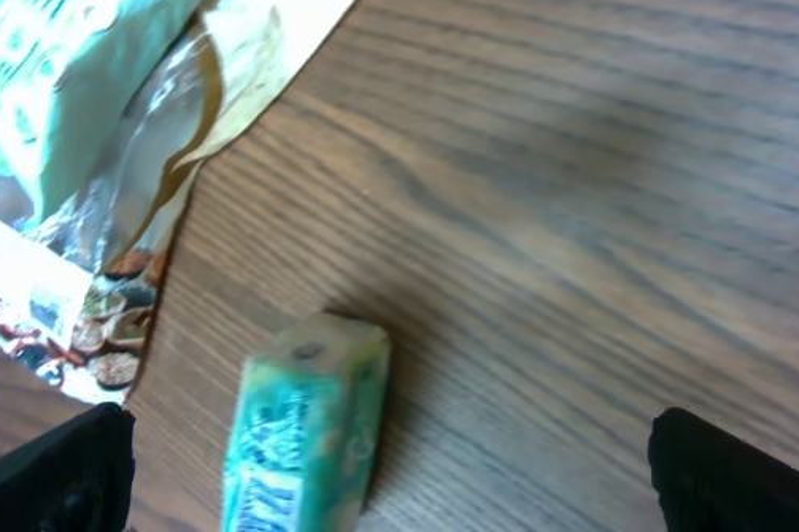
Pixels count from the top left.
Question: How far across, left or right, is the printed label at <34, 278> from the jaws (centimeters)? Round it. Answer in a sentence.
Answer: For the fingers to line up with the printed label at <34, 278>, the hand should shift 13 cm left.

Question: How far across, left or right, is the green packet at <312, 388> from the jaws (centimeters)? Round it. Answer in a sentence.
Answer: For the fingers to line up with the green packet at <312, 388>, the hand should shift 2 cm left.

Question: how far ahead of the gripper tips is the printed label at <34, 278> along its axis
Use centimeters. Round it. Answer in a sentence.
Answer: The axial distance from the jaws to the printed label at <34, 278> is 8 cm.

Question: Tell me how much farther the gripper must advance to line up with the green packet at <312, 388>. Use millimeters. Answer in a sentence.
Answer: The remaining forward travel before the fingers are even with the green packet at <312, 388> is 25 mm.

